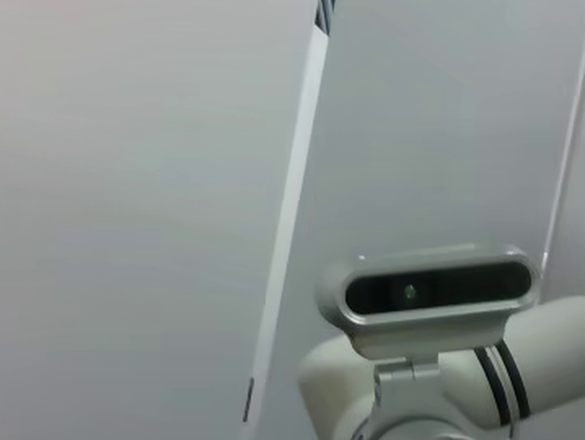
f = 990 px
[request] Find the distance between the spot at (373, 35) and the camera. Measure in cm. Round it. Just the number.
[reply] 150
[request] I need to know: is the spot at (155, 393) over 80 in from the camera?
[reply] no
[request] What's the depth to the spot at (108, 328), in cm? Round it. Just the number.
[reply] 86
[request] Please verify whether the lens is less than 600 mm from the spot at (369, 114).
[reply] no
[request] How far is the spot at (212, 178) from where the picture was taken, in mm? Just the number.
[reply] 871
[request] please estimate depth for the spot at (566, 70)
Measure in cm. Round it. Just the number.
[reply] 144
